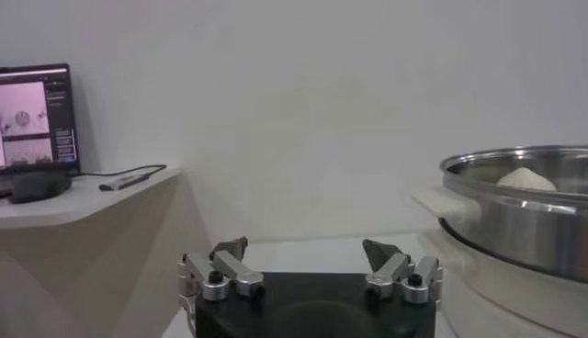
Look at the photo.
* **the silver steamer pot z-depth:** 10 inches
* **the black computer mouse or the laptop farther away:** The laptop
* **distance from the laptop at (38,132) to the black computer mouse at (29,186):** 12 inches
